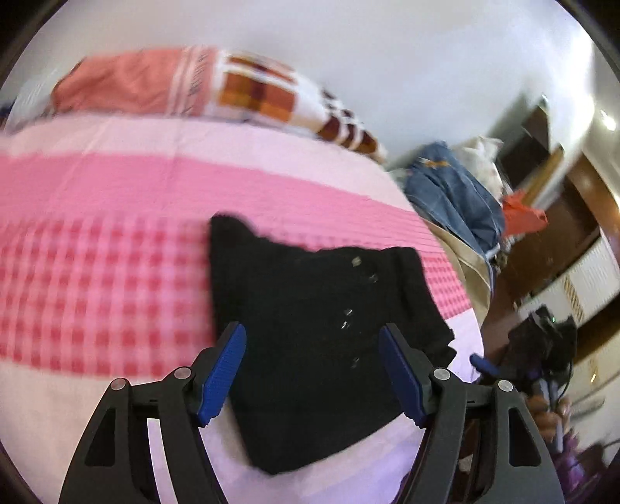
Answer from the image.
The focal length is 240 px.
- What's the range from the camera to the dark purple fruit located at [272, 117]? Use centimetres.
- I don't see the dark purple fruit anywhere in the frame.
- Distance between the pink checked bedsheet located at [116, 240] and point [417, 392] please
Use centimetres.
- approximately 26.7 centimeters
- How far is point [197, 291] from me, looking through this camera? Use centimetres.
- approximately 20.7 centimeters
